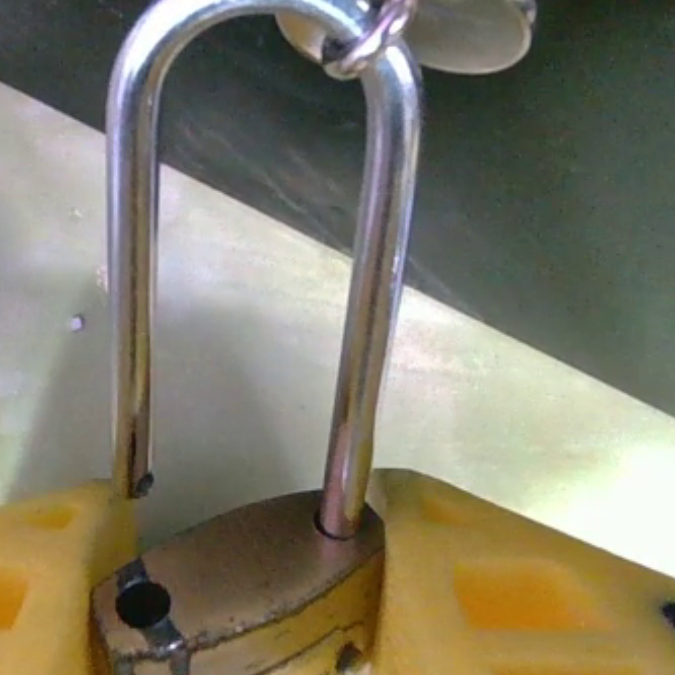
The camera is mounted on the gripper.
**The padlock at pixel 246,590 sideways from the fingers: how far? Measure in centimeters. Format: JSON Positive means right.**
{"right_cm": 0.1}

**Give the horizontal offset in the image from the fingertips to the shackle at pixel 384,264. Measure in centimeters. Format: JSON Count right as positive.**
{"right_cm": 1.3}

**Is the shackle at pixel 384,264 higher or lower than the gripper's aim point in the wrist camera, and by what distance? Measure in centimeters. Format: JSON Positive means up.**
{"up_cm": 3.4}

